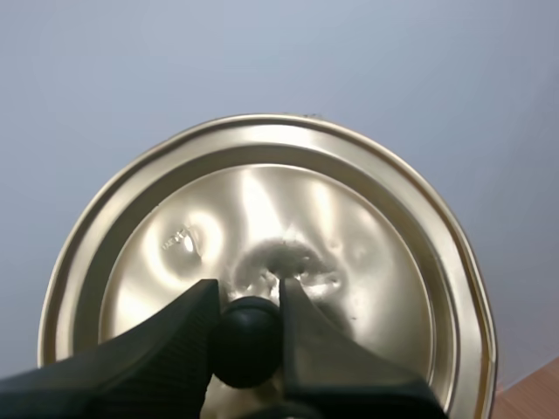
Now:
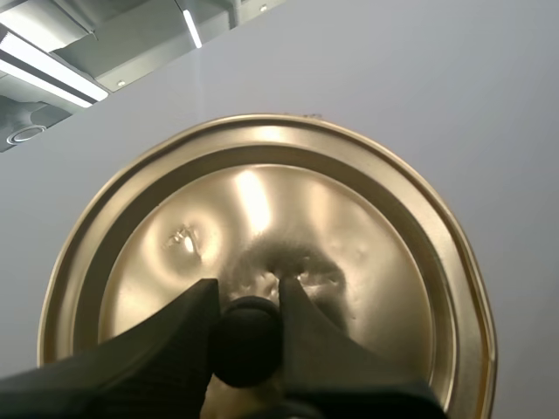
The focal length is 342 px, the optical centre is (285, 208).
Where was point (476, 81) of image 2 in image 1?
out of view
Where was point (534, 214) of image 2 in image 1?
[478, 128]
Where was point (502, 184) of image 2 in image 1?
[450, 94]
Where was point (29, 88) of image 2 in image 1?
out of view
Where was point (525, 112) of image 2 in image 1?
[481, 12]
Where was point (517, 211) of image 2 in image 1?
[462, 125]
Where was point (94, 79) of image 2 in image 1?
out of view
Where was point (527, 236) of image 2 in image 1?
[469, 151]
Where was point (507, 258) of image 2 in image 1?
[449, 174]
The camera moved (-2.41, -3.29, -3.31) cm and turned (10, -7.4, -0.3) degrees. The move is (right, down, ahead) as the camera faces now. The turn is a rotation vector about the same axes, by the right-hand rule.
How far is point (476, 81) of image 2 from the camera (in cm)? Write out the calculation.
Same point in image 1: out of view, so can't triangulate
Depth ≈ 38.7 cm
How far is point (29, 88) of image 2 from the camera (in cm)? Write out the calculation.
Same point in image 1: out of view, so can't triangulate
Depth ≈ 257.9 cm
